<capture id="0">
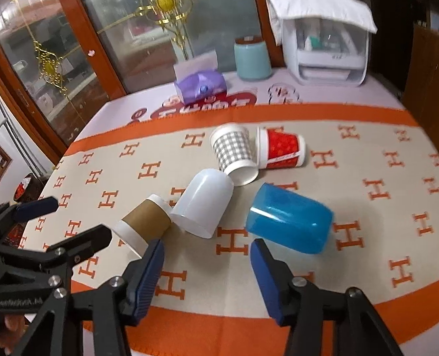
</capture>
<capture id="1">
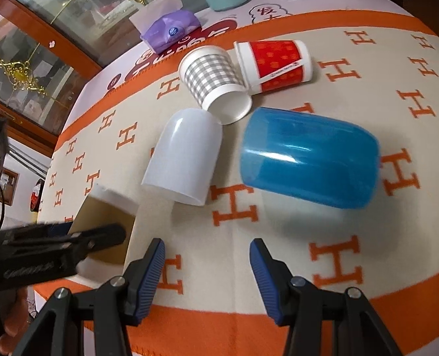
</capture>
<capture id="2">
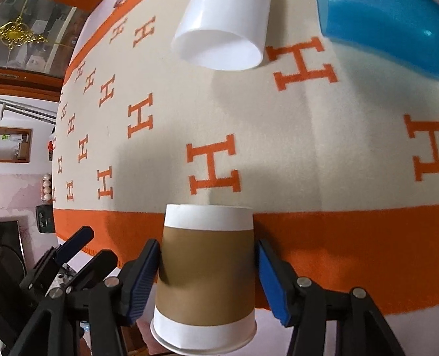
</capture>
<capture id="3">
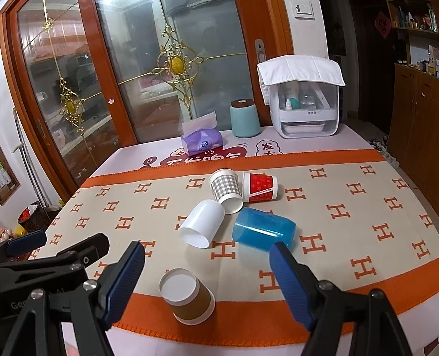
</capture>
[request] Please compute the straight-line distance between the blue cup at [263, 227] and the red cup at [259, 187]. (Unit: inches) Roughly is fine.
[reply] 5
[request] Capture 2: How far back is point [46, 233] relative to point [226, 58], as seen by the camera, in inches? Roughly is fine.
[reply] 36
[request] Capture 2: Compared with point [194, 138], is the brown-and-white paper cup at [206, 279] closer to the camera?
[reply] Yep
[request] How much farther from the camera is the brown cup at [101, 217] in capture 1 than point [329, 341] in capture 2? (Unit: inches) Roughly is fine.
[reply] 2
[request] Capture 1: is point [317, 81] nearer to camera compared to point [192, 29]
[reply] Yep
